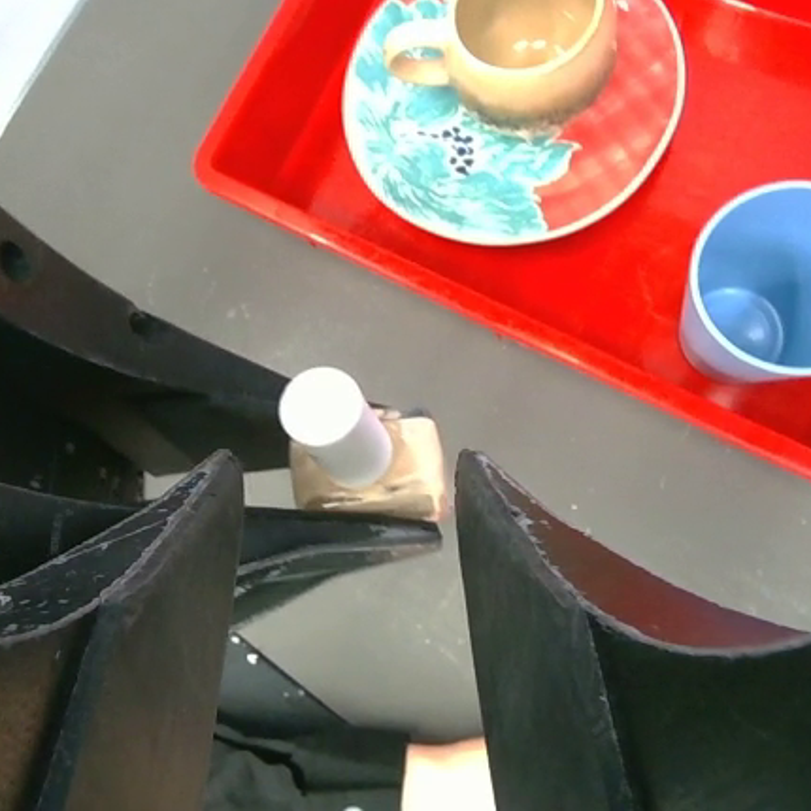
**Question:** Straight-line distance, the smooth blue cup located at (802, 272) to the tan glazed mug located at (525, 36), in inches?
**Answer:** ~9 in.

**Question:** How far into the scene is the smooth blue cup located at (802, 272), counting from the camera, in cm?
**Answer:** ~39 cm.

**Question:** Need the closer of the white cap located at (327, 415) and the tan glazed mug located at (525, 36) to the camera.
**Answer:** The white cap.

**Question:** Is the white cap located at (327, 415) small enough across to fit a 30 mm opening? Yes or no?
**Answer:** Yes.

